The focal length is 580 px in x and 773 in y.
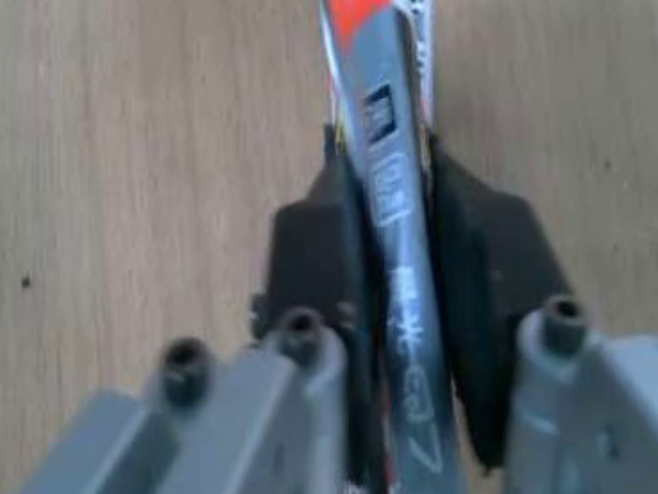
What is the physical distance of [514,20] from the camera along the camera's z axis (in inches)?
5.60

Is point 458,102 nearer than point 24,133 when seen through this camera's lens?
Yes

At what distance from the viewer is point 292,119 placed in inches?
6.13

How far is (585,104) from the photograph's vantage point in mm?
135

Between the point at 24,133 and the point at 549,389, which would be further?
the point at 24,133

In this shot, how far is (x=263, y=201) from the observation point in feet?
0.509

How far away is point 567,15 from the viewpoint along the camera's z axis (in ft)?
0.455

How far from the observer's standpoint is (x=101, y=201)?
17.0 centimetres

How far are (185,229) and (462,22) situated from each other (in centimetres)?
8.6

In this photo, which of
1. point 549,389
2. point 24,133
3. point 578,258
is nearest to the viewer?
point 549,389

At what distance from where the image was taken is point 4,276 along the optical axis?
0.177m

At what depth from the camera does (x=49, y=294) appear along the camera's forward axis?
17.1cm

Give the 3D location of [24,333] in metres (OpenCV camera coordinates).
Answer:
(-0.091, 0.019, 0.172)

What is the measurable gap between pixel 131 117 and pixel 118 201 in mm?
20

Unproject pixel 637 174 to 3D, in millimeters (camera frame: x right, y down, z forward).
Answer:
(71, -12, 130)

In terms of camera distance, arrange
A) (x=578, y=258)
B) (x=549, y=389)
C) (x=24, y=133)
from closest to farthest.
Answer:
(x=549, y=389) < (x=578, y=258) < (x=24, y=133)

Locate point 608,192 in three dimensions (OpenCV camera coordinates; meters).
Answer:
(0.064, -0.010, 0.131)

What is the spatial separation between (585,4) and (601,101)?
19mm

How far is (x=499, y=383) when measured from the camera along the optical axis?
0.094 metres

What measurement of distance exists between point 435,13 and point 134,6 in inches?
3.71

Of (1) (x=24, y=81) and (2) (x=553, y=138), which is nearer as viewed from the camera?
(2) (x=553, y=138)

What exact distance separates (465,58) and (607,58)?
33 millimetres
